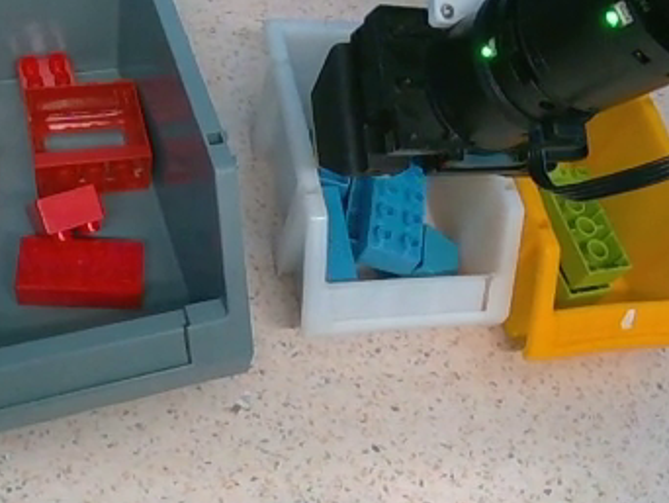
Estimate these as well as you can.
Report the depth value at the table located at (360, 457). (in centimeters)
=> 39.7 centimeters
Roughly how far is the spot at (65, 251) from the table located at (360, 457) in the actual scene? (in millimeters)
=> 189 millimeters
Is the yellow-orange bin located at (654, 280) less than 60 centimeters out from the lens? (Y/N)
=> Y
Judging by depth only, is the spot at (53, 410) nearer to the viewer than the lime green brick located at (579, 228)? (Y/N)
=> Y
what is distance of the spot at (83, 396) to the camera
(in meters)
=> 0.334 meters
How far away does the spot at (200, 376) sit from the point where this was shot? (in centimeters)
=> 36.2 centimeters
